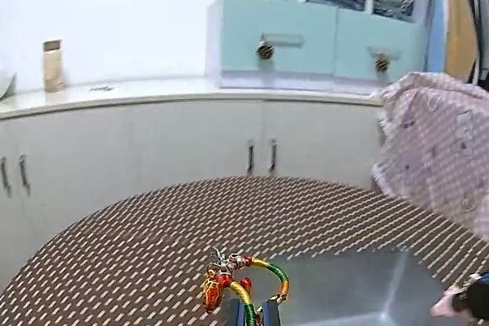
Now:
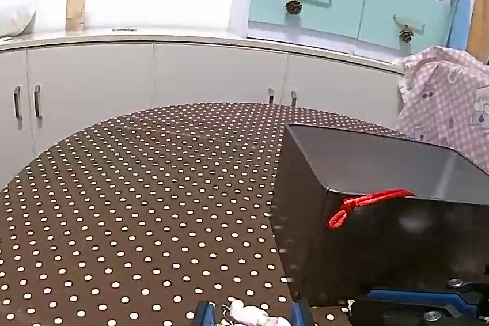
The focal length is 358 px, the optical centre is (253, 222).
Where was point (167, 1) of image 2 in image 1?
[142, 53]
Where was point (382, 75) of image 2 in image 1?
[361, 110]
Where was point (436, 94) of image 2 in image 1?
[417, 123]
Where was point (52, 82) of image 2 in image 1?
[37, 150]
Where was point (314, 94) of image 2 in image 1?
[294, 137]
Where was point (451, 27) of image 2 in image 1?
[427, 49]
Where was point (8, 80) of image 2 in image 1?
out of view
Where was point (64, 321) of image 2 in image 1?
out of view
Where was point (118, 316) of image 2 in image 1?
out of view
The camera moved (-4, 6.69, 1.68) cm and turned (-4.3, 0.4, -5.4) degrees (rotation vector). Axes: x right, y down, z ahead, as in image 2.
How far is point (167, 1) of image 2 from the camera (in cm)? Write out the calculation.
In image 1: (142, 53)
Lens distortion: too large to triangulate
Depth by eye ≈ 113.4 cm
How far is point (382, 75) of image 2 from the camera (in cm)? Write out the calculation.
In image 1: (361, 110)
Lens distortion: too large to triangulate
Depth by eye ≈ 100.2 cm
